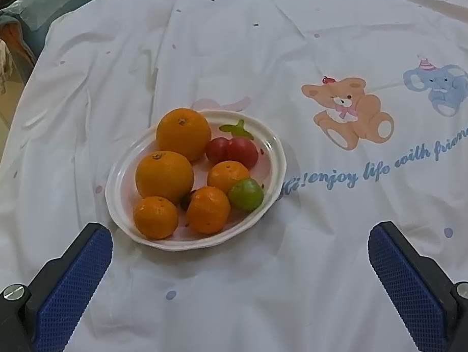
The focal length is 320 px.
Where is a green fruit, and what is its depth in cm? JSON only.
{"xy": [245, 196], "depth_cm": 28.3}
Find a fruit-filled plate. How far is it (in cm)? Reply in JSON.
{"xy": [157, 170], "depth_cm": 30.2}
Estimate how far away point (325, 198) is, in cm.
28.7
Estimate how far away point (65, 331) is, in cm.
6.8
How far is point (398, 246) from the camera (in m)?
0.09
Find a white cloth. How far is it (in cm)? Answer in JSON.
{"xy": [279, 332], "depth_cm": 20.2}
